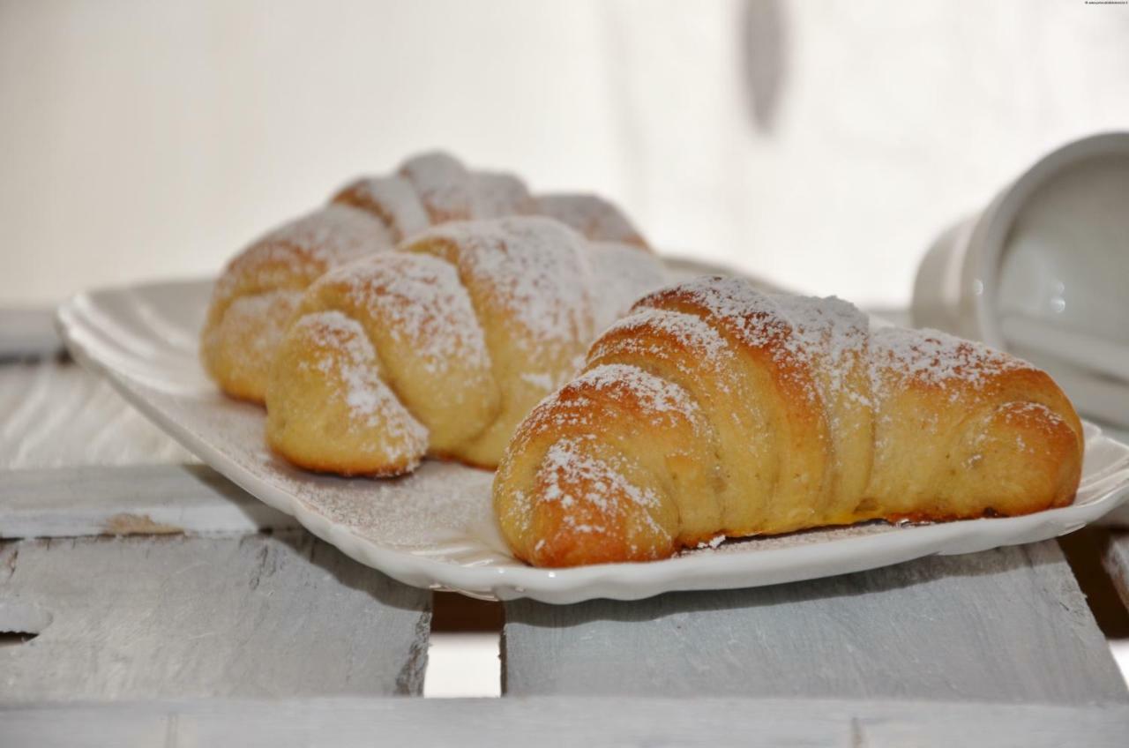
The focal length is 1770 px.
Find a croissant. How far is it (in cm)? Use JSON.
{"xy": [773, 431], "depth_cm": 38.3}
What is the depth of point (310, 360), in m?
0.439
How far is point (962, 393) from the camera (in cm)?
39.2
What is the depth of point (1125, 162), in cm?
49.9
